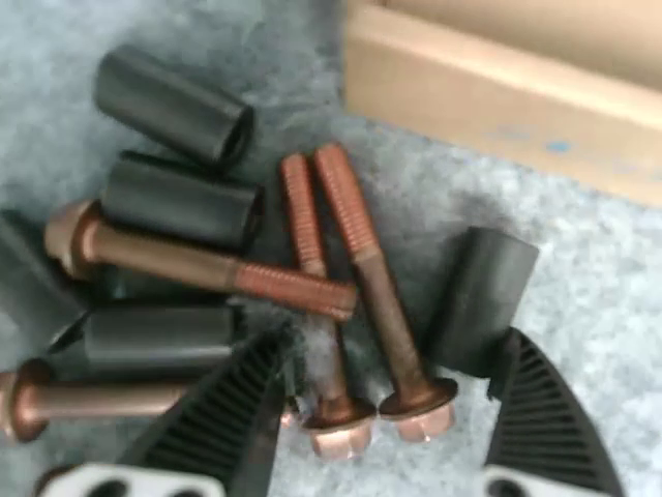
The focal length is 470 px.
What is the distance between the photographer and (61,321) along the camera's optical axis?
0.111 m

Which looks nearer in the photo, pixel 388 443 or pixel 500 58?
pixel 500 58

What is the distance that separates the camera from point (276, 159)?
11.5 centimetres

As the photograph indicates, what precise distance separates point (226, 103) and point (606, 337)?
4.29 inches

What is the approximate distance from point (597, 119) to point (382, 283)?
0.055m

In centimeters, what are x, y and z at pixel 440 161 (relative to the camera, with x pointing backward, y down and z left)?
(-11.5, -2.2, -2.4)

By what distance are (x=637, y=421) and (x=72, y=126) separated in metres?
0.159

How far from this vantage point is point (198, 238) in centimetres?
11.0

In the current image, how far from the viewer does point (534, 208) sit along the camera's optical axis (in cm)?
11.6

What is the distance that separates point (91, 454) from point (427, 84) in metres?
0.121

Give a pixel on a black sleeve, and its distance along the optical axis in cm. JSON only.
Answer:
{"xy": [478, 296], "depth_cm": 10.8}

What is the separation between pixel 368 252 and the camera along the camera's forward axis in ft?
0.359

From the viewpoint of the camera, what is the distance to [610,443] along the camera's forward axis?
0.391ft

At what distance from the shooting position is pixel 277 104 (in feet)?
0.371

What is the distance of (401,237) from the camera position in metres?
0.116

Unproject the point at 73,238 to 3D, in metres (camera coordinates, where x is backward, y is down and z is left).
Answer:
(-0.109, -0.002, 0.063)

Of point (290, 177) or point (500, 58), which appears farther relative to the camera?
point (290, 177)
